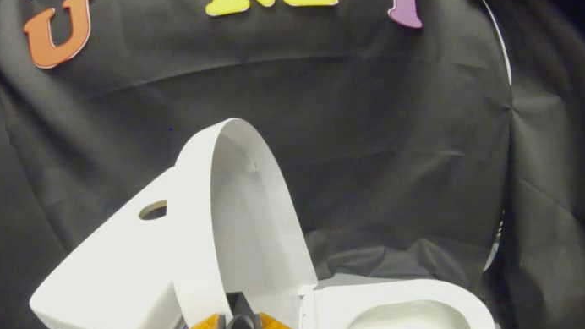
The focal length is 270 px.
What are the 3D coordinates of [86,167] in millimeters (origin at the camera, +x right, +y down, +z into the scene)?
(-740, -24, 790)

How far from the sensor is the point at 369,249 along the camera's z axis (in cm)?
115.2

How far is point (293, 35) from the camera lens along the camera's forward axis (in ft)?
2.580

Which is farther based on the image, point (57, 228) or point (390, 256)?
point (390, 256)

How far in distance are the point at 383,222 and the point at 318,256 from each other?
34.7cm

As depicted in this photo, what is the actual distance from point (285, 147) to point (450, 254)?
0.916m

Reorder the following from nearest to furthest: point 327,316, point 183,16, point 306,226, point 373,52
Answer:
1. point 327,316
2. point 183,16
3. point 373,52
4. point 306,226

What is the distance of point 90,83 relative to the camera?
694mm

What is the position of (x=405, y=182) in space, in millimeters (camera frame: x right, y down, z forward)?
(485, 67, 1094)

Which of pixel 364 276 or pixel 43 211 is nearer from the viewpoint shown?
pixel 43 211

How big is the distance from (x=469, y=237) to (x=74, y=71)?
5.734 feet

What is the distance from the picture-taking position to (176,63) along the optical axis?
2.458ft

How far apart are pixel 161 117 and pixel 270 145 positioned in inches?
14.94

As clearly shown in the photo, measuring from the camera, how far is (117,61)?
2.272ft

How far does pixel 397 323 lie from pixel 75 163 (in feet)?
3.848

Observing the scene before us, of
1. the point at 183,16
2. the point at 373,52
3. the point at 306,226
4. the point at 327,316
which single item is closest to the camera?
the point at 327,316

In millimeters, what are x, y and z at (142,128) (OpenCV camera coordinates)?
(-487, -155, 805)

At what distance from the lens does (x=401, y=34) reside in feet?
2.735

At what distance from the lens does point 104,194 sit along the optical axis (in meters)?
0.846

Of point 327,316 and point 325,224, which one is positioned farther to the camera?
point 325,224

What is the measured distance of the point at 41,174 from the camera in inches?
28.78

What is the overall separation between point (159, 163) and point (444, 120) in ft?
3.639

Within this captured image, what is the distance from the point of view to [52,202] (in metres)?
0.776
